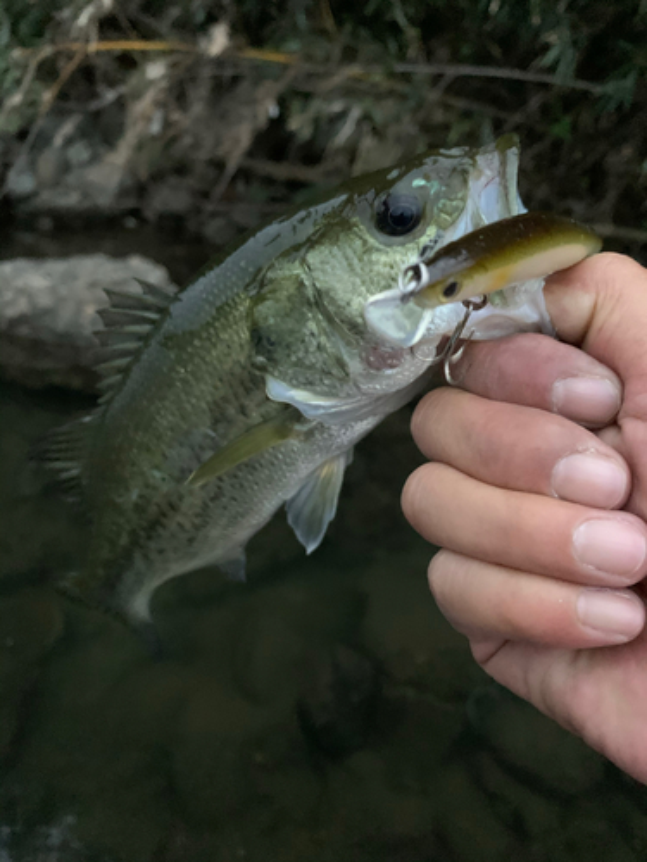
Hey, how wide's the fish @ 261,378?

approx. 62mm

Say the depth of the fish @ 261,378.

approx. 158mm

